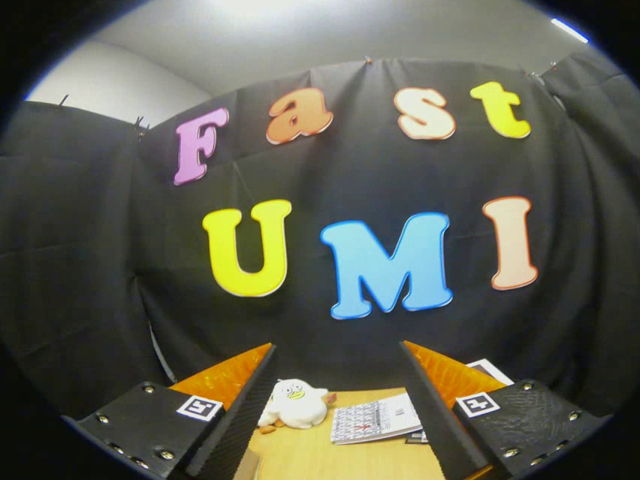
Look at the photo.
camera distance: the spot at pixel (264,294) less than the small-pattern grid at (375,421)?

No

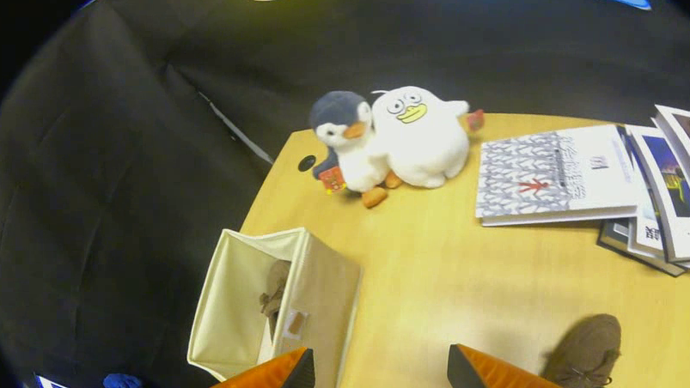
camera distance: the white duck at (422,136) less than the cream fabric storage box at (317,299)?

No

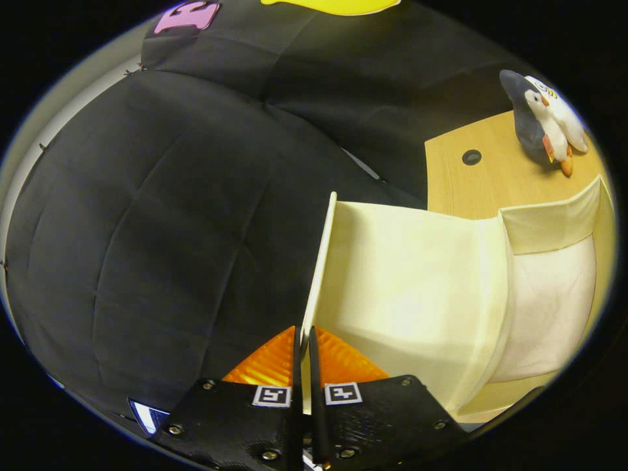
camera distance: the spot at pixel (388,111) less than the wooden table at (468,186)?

No

